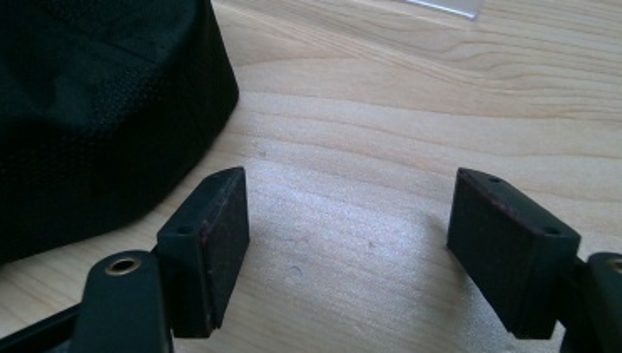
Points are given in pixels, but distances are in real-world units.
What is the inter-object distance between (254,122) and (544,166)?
9.7cm

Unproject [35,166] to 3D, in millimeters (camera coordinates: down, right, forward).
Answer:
(-2, -60, 80)

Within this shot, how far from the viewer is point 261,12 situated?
156mm

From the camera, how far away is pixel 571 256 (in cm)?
6.3

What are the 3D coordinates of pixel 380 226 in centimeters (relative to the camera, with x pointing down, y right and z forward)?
(1.5, 2.1, 10.6)

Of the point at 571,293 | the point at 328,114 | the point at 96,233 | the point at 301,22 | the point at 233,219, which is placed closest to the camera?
the point at 571,293

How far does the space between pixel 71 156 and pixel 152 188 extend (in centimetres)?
2.6

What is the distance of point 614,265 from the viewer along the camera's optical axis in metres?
0.06

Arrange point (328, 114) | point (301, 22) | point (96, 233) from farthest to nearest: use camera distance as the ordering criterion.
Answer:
point (301, 22) → point (328, 114) → point (96, 233)

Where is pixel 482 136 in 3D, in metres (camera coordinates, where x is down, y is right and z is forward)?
(-0.014, 0.058, 0.122)

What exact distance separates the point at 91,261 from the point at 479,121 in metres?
0.13

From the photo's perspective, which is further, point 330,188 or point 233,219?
point 330,188

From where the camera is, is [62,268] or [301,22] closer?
[62,268]

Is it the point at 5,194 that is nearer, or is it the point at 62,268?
the point at 5,194

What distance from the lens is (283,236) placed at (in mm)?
105

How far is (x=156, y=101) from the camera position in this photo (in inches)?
3.61

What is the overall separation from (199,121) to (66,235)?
47 mm

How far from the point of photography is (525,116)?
0.412 feet

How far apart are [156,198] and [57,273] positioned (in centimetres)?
3.3

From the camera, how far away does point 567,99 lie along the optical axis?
0.424ft

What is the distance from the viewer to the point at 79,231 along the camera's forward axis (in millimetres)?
100

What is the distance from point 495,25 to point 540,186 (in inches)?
2.98

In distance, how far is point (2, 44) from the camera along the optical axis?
3.05 inches
